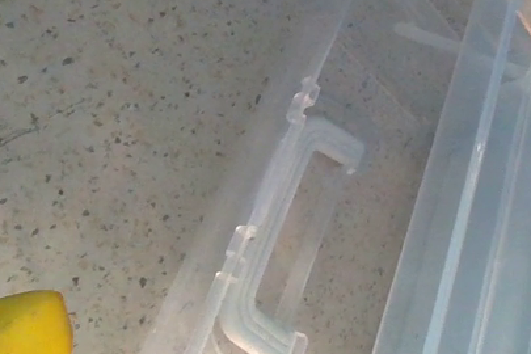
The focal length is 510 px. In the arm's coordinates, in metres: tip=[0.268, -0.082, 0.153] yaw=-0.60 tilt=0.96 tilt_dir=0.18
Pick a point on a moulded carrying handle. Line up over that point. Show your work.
Moulded carrying handle: pixel (260, 334)
Going straight down, the gripper lands at: (59, 261)
Offset right in the image ≈ 0.094 m
Offset up in the image ≈ -0.041 m
Image right, in the arm's axes = (cos(yaw), sin(yaw)) = (cos(-0.60), sin(-0.60)) = (0.825, -0.565)
Image up, in the arm's axes = (-sin(yaw), cos(yaw)) = (0.565, 0.825)
Move = offset right × image right + offset up × image up = 0.094 × (0.825, -0.565) + (-0.041) × (0.565, 0.825) = (0.054, -0.087) m
Goal = tip + move = (0.268, -0.082) + (0.054, -0.087) = (0.322, -0.169) m
Length of the move = √(0.054² + (-0.087)²) = 0.102 m
Lined up before moving (within 0.02 m)? 0.102 ≥ 0.02, so no
